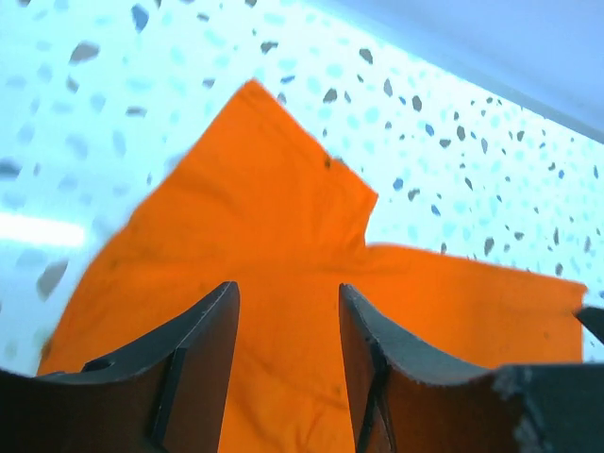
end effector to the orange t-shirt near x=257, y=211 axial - 14 cm
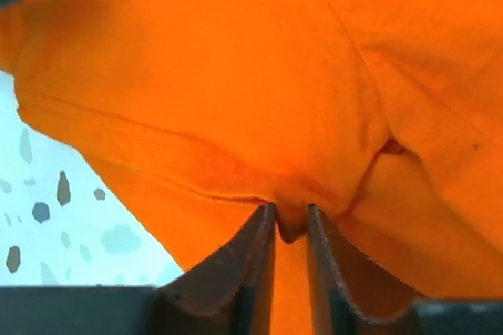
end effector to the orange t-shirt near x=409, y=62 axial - 3 cm
